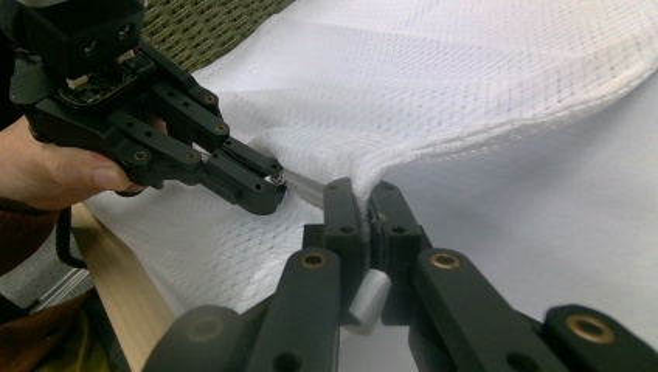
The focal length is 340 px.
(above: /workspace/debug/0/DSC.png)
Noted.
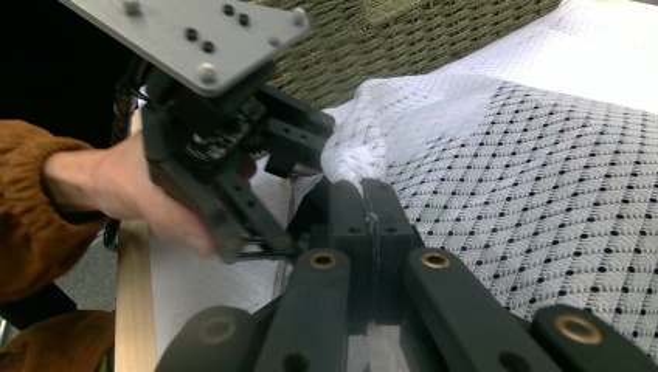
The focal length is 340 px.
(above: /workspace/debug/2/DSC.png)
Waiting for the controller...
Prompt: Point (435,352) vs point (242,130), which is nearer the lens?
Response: Point (435,352).

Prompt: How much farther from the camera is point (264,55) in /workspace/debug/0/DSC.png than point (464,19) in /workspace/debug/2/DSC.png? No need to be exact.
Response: 3 inches.

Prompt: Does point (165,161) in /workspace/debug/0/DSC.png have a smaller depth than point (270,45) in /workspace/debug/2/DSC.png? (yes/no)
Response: No.

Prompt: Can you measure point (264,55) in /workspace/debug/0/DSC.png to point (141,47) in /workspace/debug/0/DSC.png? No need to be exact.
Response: 8 inches.

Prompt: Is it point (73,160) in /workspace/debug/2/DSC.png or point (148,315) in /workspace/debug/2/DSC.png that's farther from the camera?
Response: Point (148,315) in /workspace/debug/2/DSC.png.

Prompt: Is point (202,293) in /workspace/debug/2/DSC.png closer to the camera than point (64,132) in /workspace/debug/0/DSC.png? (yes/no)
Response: No.

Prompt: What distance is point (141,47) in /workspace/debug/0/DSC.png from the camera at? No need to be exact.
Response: 8 inches.

